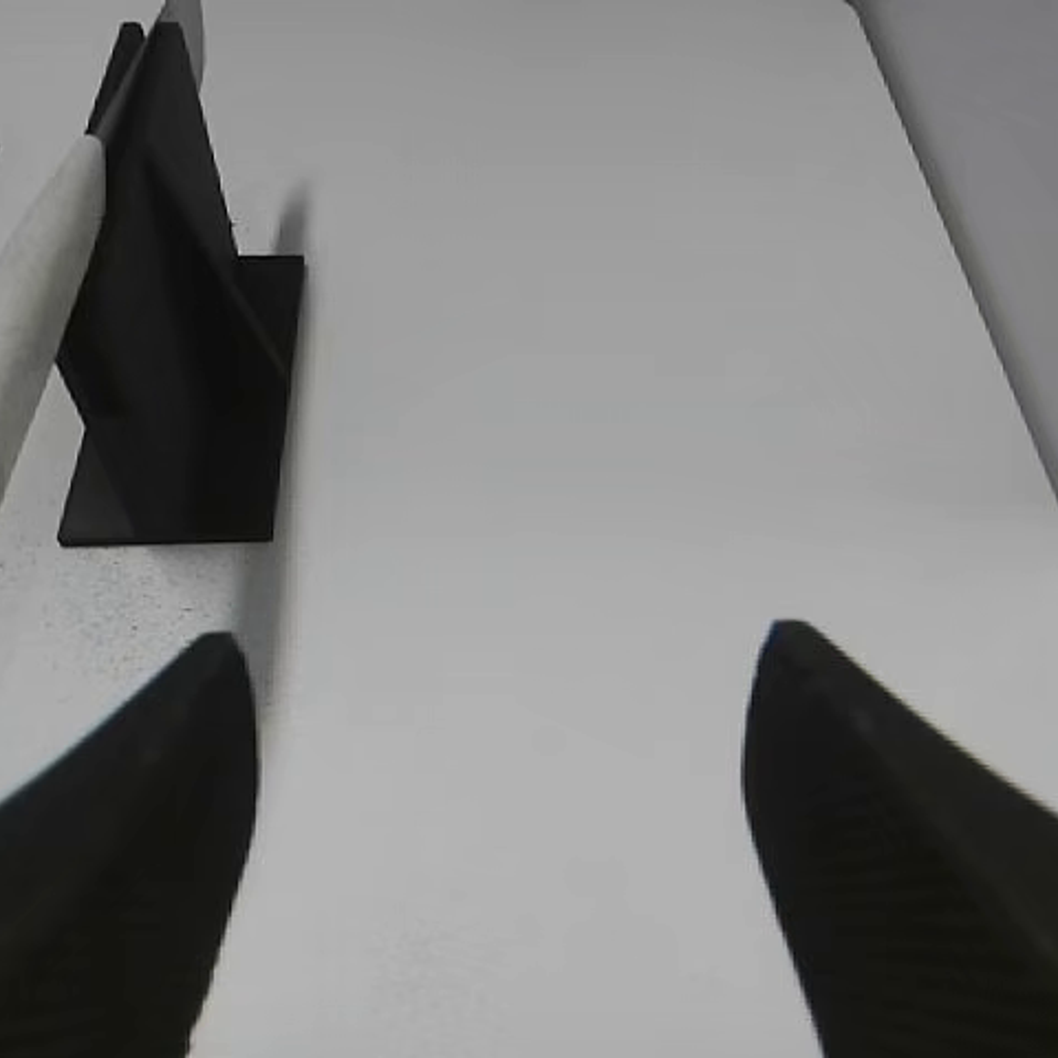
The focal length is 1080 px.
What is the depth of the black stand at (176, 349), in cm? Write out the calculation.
Real size ≈ 16.7 cm
Endpoints: (153, 543), (204, 122)
Size in pixels = √((204 - 153)² + (543 - 122)²) = 424 px
Depth = focal length × real size / size in pixels = 1080 × 16.7 / 424 = 42.5 cm
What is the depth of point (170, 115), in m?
0.39
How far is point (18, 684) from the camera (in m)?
0.37
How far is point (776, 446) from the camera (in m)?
0.44
